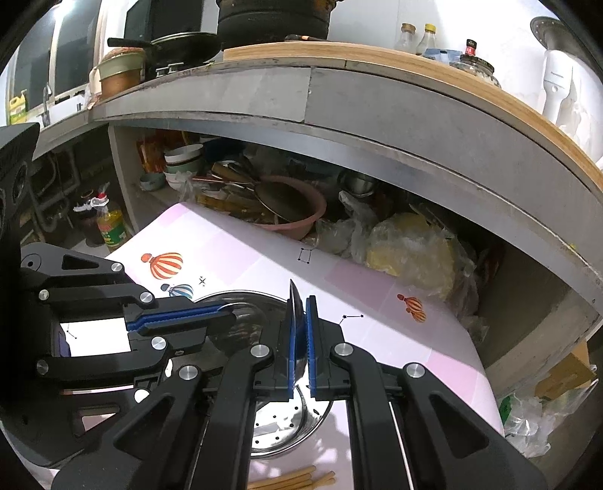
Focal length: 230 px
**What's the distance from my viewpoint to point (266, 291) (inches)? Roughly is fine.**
13 inches

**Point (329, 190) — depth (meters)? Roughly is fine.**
0.68 meters

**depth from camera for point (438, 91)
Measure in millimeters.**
117 millimeters

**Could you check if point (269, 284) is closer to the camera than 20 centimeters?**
no

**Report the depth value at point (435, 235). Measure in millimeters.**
335 millimeters

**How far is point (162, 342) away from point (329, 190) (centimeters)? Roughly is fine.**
66 centimeters

